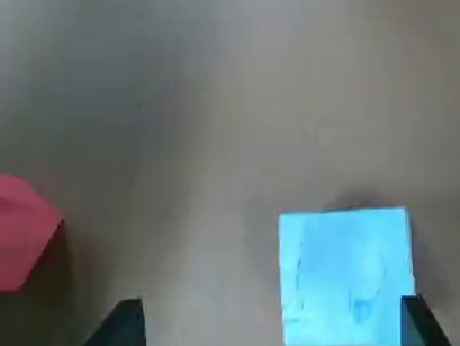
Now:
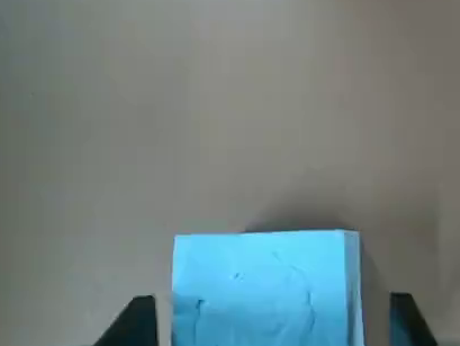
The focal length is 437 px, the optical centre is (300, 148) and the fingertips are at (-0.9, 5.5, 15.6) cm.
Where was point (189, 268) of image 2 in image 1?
[291, 236]
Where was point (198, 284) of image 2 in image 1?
[298, 247]
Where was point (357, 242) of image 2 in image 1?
[408, 216]
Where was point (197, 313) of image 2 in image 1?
[299, 268]
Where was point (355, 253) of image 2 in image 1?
[407, 224]
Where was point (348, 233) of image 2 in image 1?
[404, 207]
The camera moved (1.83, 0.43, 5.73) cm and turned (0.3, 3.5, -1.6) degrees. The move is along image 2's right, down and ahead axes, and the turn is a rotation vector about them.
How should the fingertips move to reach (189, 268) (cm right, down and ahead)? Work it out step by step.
In image 1: (291, 236)
Lens distortion: small
Without the rotation = (291, 236) rotated by (-0.3, -3.5, 1.6) degrees = (262, 238)
Parallax in x = 262 - 189 = 73 px
Pixels from centre = 262 - 300 = -38 px
Depth = (focal length * move right - pixels from centre * move ahead) / parallax = (437 * 1.83 - (-38) * 5.73) / 73 = (799.71 - (-217.74)) / 73 = 1017.45 / 73 = 13.9 cm
Right of the camera = (x - centre x) * depth / focal length = (189 - 300) * 13.9 / 437 = -3.5 cm
Down from the camera = (y - centre y) * depth / focal length = (268 - 148) * 13.9 / 437 = 3.8 cm
Offset = (right, down, depth) - fingertips = (-3.5, 3.8, 13.9) - (-0.9, 5.5, 15.6) = (-2.6, -1.7, -1.7) cm
If I closed now, would that point be between the fingertips? maybe
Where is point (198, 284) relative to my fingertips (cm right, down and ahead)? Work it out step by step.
In image 1: (298, 247)
Lens distortion: small
Without the rotation = (298, 247) rotated by (-0.3, -3.5, 1.6) degrees = (268, 249)
Parallax in x = 268 - 198 = 70 px
Pixels from centre = 268 - 300 = -32 px
Depth = (focal length * move right - pixels from centre * move ahead) / parallax = (437 * 1.83 - (-32) * 5.73) / 70 = (799.71 - (-183.36)) / 70 = 983.07 / 70 = 14.0 cm
Right of the camera = (x - centre x) * depth / focal length = (198 - 300) * 14.0 / 437 = -3.3 cm
Down from the camera = (y - centre y) * depth / focal length = (284 - 148) * 14.0 / 437 = 4.4 cm
Offset = (right, down, depth) - fingertips = (-3.3, 4.4, 14.0) - (-0.9, 5.5, 15.6) = (-2.4, -1.1, -1.6) cm
If I closed now, would that point be between the fingertips? maybe
